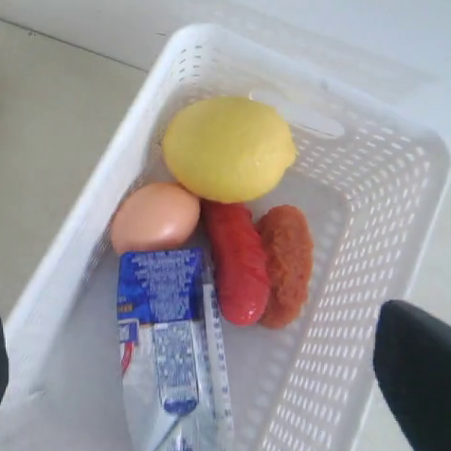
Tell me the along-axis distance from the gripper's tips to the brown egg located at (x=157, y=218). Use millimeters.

around 128 mm

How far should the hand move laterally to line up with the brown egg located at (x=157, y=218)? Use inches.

left: 0.6 in

